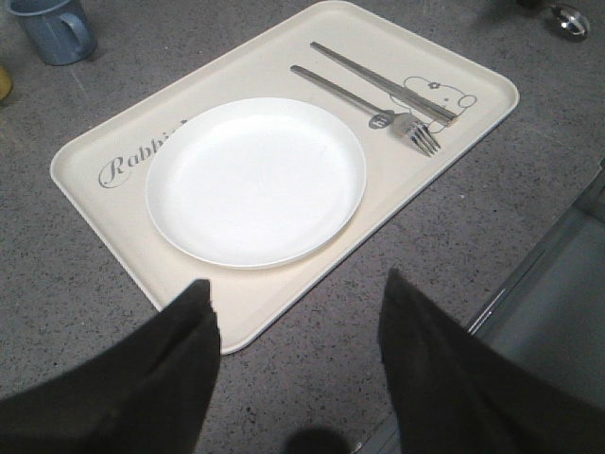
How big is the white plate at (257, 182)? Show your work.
Real span ≈ 18.2 cm
Edge pixels: (146, 183), (365, 183)
Span in the image = 365 - 146 = 219 px
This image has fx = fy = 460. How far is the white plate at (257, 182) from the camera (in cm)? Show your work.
Distance from the camera = focal length · real span / span in the image = 460 · 18.2 / 219 = 38.2 cm
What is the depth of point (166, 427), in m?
0.082
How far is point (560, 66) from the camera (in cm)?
46.5
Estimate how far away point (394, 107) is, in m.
0.447
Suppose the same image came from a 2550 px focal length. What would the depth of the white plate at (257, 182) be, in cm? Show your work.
Distance from the camera = focal length · real span / span in the image = 2550 · 18.2 / 219 = 211.9 cm
